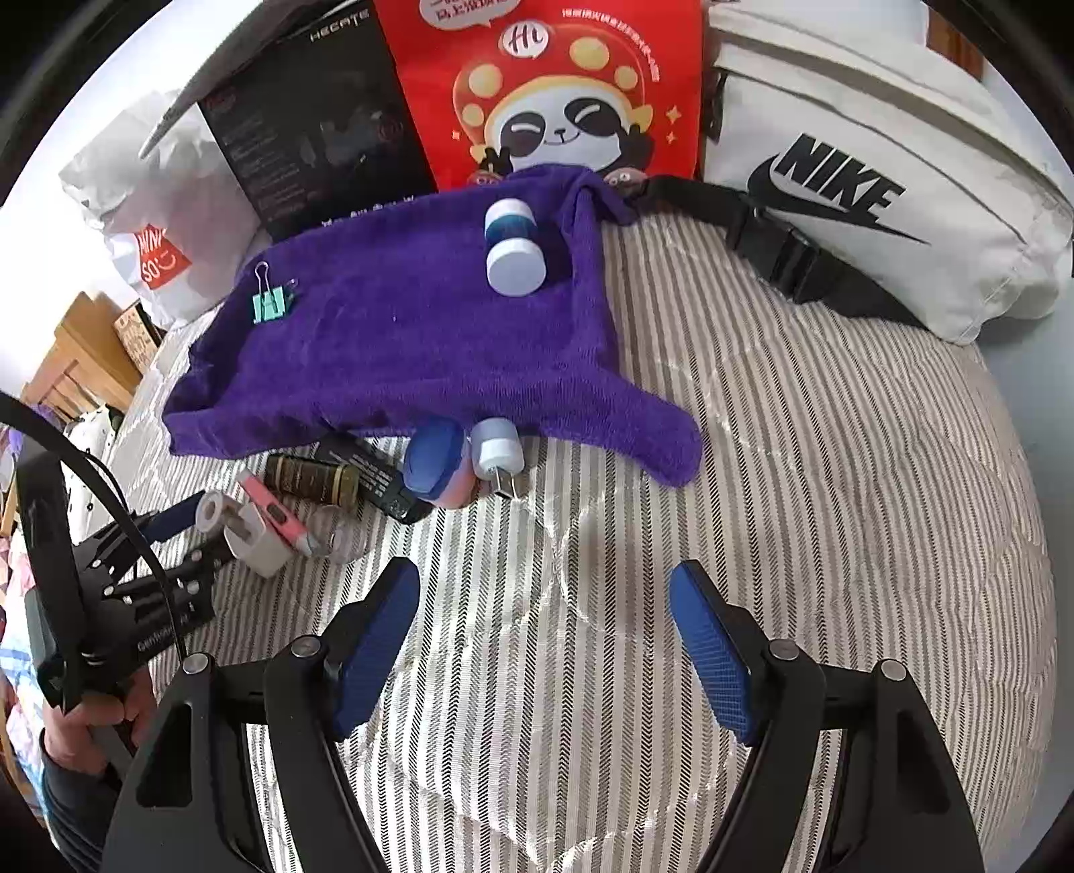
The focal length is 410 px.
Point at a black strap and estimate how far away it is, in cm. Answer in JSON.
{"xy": [807, 274], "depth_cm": 20.3}
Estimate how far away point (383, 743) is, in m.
0.142
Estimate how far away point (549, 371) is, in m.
0.172
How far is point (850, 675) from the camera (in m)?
0.061
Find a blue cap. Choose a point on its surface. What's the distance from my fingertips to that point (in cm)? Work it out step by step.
Where the fingertips would meet: pixel (549, 570), depth ≈ 12.9 cm
Blue cap: pixel (434, 452), depth ≈ 16.8 cm
Forward = object depth − fingertip depth = 16.8 − 12.9 = 3.9 cm
Right of the fingertips ≈ -4.7 cm
Down from the fingertips ≈ -3.8 cm
Straight-line distance = √(forward² + right² + down²) = √(3.9² + (-4.7)² + (-3.8)²) = 7.2 cm
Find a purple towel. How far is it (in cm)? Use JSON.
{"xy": [397, 332], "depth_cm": 25.0}
